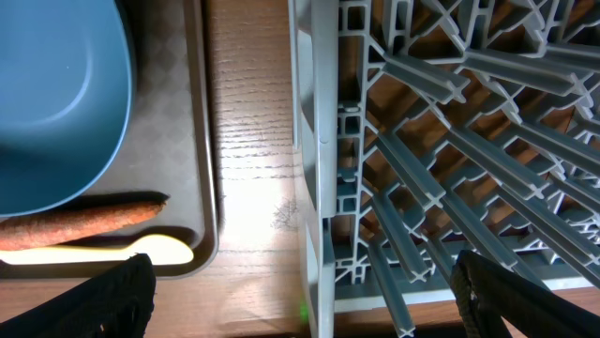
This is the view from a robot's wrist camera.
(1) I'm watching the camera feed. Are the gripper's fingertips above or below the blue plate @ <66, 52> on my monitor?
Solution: below
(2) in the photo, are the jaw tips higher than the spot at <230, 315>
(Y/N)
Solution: Y
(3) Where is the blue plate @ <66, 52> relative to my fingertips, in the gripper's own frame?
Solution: left 143 millimeters, up 59 millimeters and forward 126 millimeters
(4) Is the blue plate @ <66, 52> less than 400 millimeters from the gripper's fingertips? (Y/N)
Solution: Y
